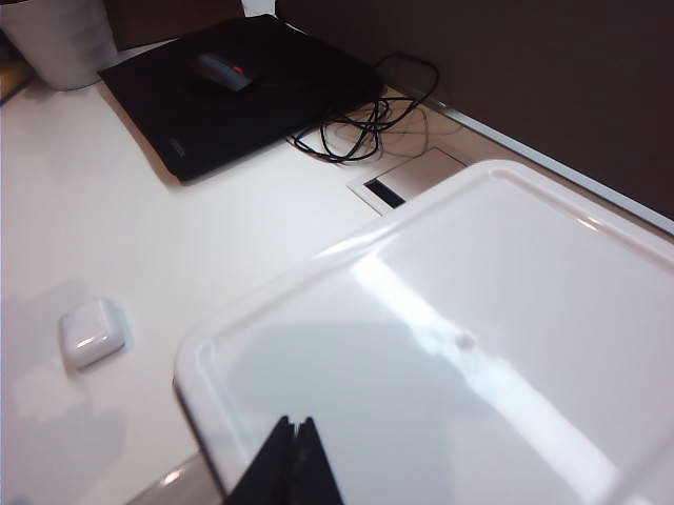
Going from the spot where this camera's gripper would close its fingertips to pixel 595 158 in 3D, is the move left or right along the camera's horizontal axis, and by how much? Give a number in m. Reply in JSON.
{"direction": "right", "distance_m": 0.218}

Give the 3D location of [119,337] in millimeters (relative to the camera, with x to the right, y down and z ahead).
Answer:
(-172, 67, 371)

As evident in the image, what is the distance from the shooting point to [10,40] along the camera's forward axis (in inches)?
29.19

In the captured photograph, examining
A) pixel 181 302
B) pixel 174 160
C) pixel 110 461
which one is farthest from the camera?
pixel 174 160

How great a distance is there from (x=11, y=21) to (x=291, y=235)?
1.806ft

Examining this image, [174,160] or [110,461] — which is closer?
[110,461]

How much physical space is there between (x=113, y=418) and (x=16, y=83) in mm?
676

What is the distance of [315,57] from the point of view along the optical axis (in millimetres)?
652

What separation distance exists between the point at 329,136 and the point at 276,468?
0.501 m

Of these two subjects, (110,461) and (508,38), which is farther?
(508,38)

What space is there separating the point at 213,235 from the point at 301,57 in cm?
32.7

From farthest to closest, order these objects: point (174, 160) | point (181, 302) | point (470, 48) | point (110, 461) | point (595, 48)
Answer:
point (174, 160)
point (470, 48)
point (181, 302)
point (595, 48)
point (110, 461)

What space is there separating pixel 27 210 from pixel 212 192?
0.208 m

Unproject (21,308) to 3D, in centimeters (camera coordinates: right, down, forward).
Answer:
(-28.2, 5.1, 42.2)

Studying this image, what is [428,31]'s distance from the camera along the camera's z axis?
492 millimetres

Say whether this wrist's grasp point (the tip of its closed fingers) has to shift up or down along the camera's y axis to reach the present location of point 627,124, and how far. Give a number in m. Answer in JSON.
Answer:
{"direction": "up", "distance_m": 0.132}

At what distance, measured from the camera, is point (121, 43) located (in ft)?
2.623

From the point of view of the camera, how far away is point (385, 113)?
0.567 meters

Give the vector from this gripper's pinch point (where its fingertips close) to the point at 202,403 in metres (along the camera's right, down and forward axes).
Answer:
(-0.036, 0.012, 0.060)

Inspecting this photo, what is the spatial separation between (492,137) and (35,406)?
476mm

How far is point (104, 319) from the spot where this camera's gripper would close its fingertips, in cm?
33.0

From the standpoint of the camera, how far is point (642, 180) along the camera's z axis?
372 mm

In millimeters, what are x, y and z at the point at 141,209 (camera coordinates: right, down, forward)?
(-210, -43, 501)

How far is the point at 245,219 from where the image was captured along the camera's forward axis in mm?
468

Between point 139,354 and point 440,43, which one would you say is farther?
point 440,43

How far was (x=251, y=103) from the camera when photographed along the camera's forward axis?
585mm

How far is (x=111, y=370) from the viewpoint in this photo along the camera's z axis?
36.5cm
